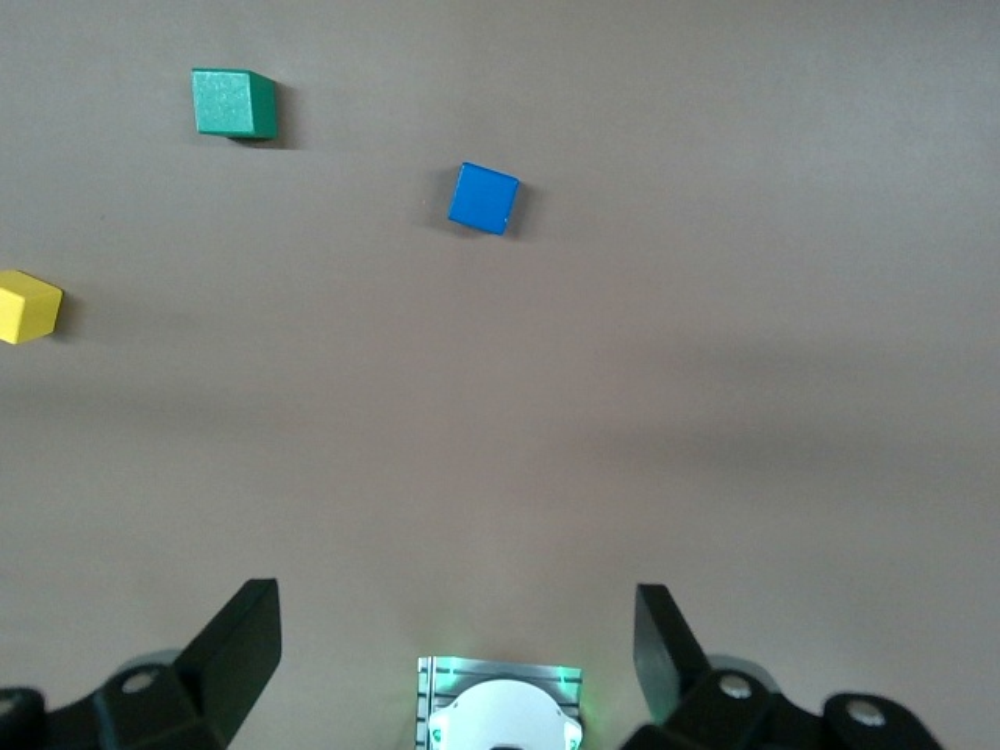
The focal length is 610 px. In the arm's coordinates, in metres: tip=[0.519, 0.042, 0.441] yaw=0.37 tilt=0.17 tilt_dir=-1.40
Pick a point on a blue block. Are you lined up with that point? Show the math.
Blue block: pixel (483, 199)
Where the gripper would land: (502, 313)
Offset right in the image ≈ -0.014 m
Offset up in the image ≈ 0.106 m
Image right, in the arm's axes = (cos(yaw), sin(yaw)) = (cos(0.37), sin(0.37)) = (0.932, 0.362)
Image up, in the arm's axes = (-sin(yaw), cos(yaw)) = (-0.362, 0.932)
Move = offset right · image right + offset up · image up = -0.014 · (0.932, 0.362) + 0.106 · (-0.362, 0.932) = (-0.051, 0.094) m
Target = tip + move = (0.519, 0.042) + (-0.051, 0.094) = (0.468, 0.136) m
Distance to move = √((-0.051)² + 0.094²) = 0.107 m
Lined up (within 0.02 m)? 0.107 ≥ 0.02, so no
